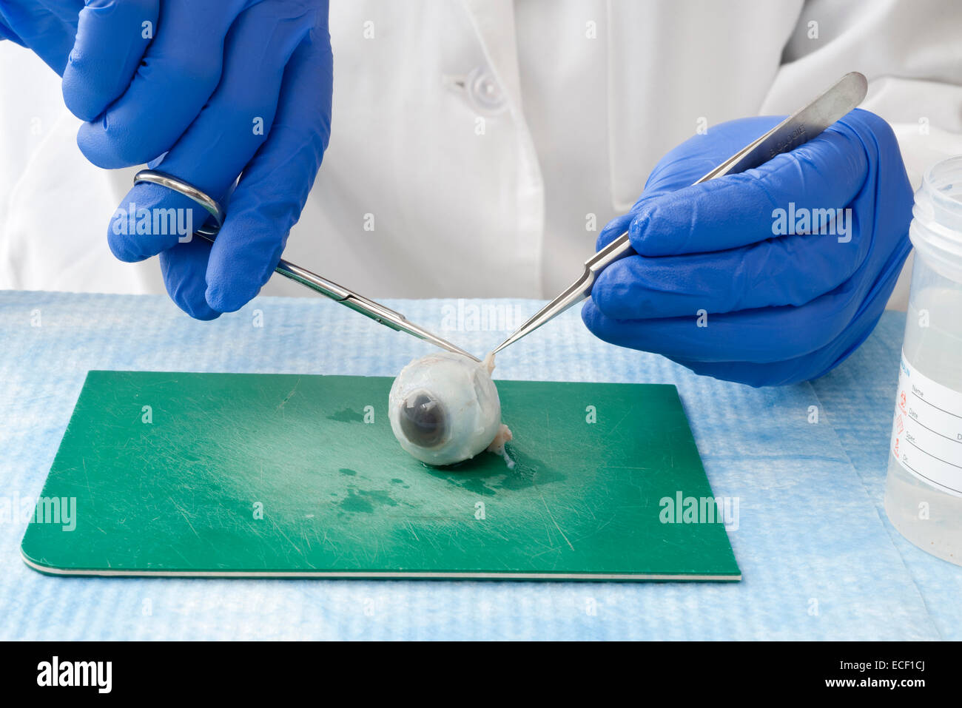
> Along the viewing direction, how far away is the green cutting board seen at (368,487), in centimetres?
The camera is 35.2 centimetres from the green cutting board seen at (368,487).
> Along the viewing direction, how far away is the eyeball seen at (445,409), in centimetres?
The camera is 34.9 centimetres from the eyeball seen at (445,409).
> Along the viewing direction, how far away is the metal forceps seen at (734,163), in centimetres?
The camera is 36.3 centimetres from the metal forceps seen at (734,163).
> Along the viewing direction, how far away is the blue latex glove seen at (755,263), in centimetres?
The camera is 35.4 centimetres from the blue latex glove seen at (755,263).
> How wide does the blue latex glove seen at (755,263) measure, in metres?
It measures about 0.094 metres.
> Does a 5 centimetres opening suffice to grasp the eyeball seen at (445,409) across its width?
yes
